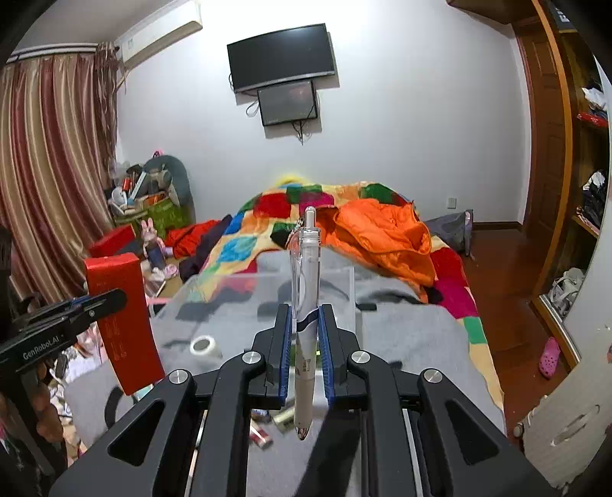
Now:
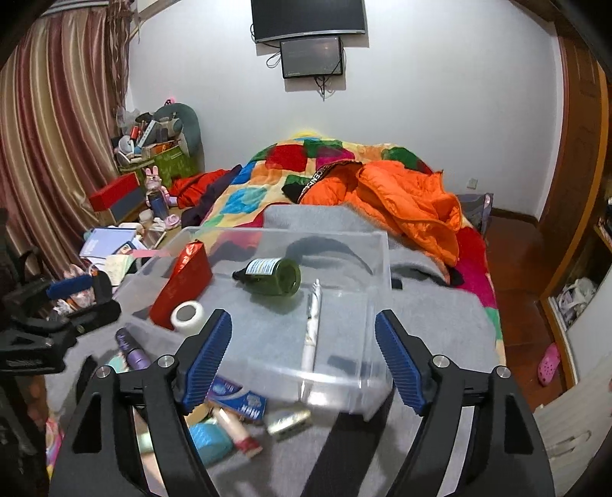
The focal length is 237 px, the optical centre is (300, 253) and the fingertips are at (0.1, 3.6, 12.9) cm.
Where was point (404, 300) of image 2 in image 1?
[376, 319]
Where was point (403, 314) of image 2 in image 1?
[375, 329]
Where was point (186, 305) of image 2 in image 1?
[201, 339]
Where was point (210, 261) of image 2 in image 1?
[214, 304]
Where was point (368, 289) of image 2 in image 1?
[347, 314]
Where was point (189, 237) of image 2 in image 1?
[194, 285]
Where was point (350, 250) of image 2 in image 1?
[331, 284]
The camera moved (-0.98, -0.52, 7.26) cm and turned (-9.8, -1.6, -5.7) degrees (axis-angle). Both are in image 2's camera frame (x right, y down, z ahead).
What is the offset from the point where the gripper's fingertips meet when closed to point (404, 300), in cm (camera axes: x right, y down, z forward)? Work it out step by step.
Match in image 1: (376, 319)
Lens distortion: too large to triangulate
Depth by eye: about 24.4 cm
Right of the camera: about 11.7 cm
Down from the camera: about 5.2 cm
Offset = (right, down, depth) - fingertips = (11.7, 5.2, 24.4) - (0.1, 3.6, 12.9) = (11.6, 1.6, 11.5) cm
Between the fingers? no
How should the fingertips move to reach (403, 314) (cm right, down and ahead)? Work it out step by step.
Match in image 1: (375, 329)
Lens distortion: too large to triangulate
Depth by eye: about 22.8 cm
Right of the camera: about 10.9 cm
Down from the camera: about 6.4 cm
Offset = (right, down, depth) - fingertips = (10.9, 6.4, 22.8) - (0.1, 3.6, 12.9) = (10.8, 2.8, 9.9) cm
Between the fingers? no
